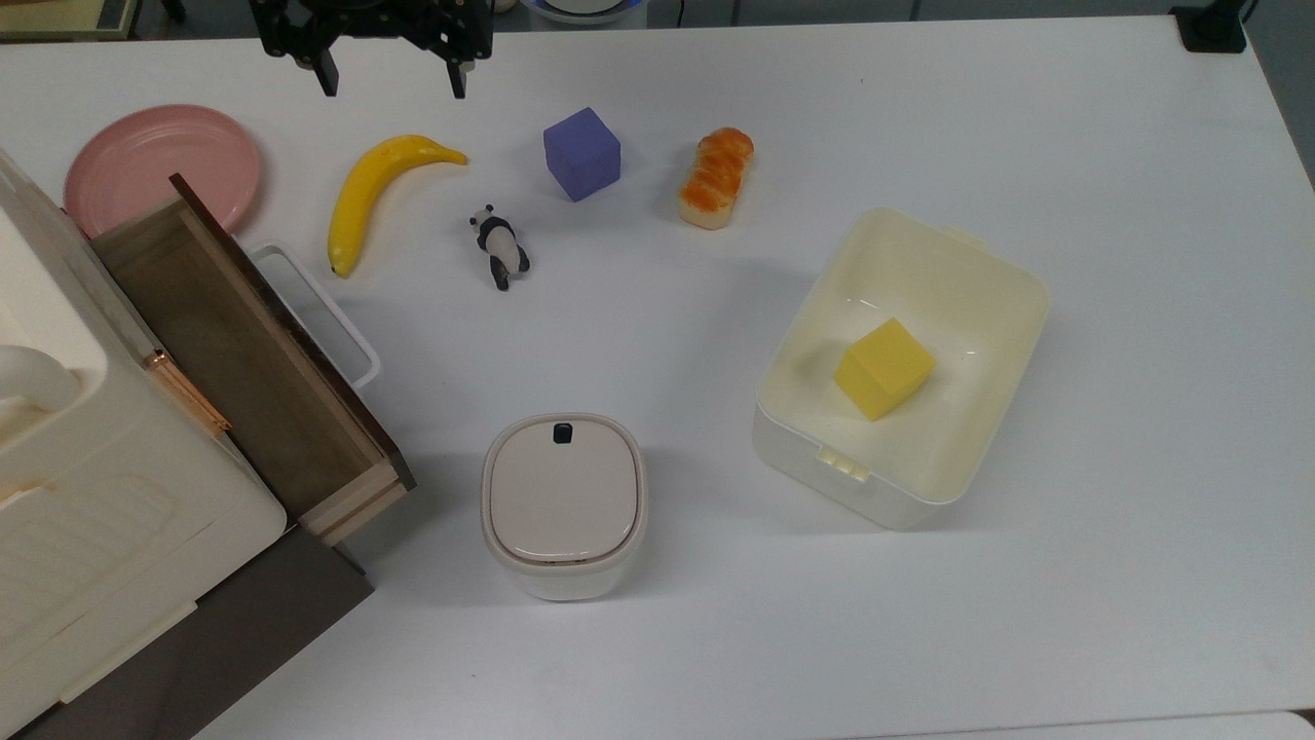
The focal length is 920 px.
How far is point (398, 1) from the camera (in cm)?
58.1
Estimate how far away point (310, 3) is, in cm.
58.2
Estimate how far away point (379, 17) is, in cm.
58.2
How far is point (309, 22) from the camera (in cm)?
62.3
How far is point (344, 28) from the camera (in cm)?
59.1
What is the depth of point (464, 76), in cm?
65.2
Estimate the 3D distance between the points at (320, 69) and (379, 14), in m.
0.086
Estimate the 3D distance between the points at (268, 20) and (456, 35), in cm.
12.0
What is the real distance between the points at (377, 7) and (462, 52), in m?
0.066
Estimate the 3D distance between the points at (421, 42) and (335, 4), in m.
0.068
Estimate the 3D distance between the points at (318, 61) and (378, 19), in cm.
7.7
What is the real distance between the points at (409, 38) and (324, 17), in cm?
5.4
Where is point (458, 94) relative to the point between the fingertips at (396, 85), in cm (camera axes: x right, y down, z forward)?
4.8, 0.8, -0.8
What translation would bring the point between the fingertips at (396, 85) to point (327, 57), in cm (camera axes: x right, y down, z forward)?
-4.3, -1.4, -2.0
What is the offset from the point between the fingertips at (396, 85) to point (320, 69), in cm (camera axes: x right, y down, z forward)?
-4.4, -0.1, -3.3
